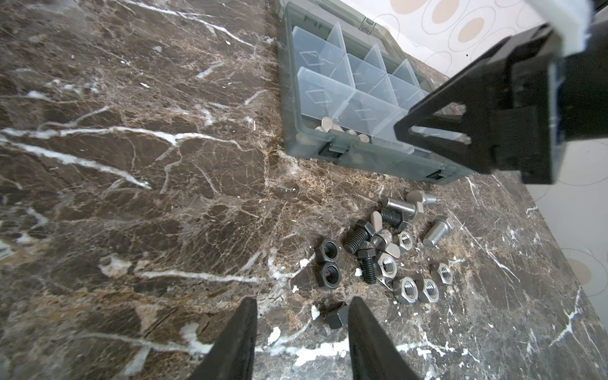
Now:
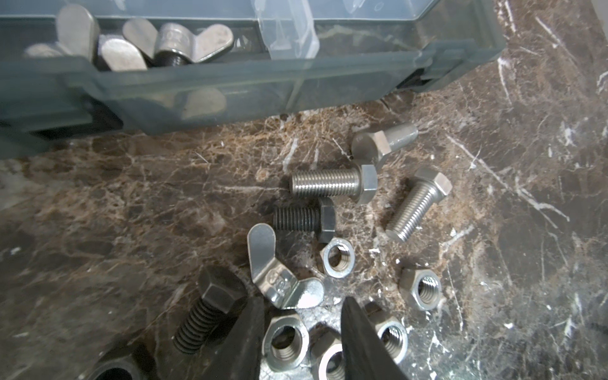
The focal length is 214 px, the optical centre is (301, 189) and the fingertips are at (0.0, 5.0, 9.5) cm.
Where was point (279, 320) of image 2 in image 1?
[385, 254]
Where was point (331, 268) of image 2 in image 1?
[402, 243]
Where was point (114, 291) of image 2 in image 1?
[321, 218]
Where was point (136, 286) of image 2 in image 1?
[328, 220]
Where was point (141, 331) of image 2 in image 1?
[329, 238]
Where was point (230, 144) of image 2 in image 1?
[359, 178]
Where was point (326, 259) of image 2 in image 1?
[400, 238]
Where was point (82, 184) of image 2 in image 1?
[313, 174]
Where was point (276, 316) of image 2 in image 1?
[383, 253]
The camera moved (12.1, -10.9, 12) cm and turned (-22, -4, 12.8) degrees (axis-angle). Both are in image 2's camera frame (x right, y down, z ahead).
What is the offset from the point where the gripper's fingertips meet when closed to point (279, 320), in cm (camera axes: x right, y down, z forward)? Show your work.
Same point in image 1: (385, 254)
Lens distortion: small
With the camera's turn undone = (385, 254) rotated by (22, 4, -12.8) degrees = (404, 149)
Shift in y = 149 − 320 = -171 px
Pixels from centre = 149 − 189 = -40 px
Depth = (focal length × move down − pixels from centre × move ahead) / shift = (214 × (-10.9) − (-40) × 12) / (-171) = (-2332.6 − (-480)) / (-171) = -1852.6 / (-171) = 10.8 cm
Right of the camera ≈ -1.1 cm
Down from the camera ≈ 6.3 cm
Offset = (right, down, depth) − fingertips = (-1.1, 6.3, 10.8) − (0.0, 5.0, 9.5) = (-1.1, 1.3, 1.3) cm
Between the fingers? maybe
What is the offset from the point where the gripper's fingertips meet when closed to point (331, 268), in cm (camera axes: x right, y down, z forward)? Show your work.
Same point in image 1: (402, 243)
Lens distortion: small
With the camera's turn undone = (402, 243) rotated by (22, 4, -12.8) degrees = (421, 134)
Shift in y = 134 − 268 = -134 px
Pixels from centre = 134 − 189 = -55 px
Depth = (focal length × move down − pixels from centre × move ahead) / shift = (214 × (-10.9) − (-55) × 12) / (-134) = (-2332.6 − (-660)) / (-134) = -1672.6 / (-134) = 12.5 cm
Right of the camera ≈ 1.8 cm
Down from the camera ≈ 4.3 cm
Offset = (right, down, depth) − fingertips = (1.8, 4.3, 12.5) − (0.0, 5.0, 9.5) = (1.8, -0.7, 3.0) cm
Between the fingers? no
